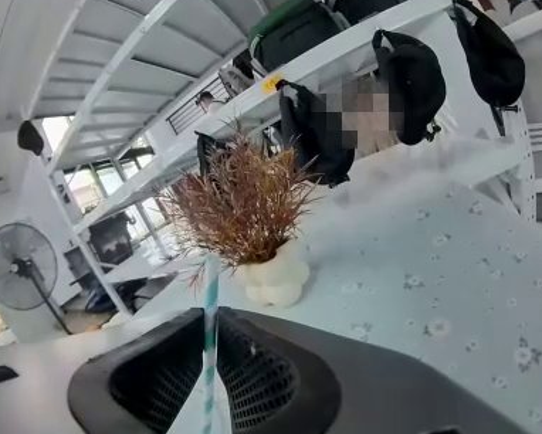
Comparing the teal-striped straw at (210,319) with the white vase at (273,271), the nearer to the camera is the teal-striped straw.
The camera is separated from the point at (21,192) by 2313 millimetres.
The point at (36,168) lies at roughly 2617 millimetres from the camera.
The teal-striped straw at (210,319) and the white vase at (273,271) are 202 millimetres apart.
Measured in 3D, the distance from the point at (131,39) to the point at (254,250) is 799 millimetres.
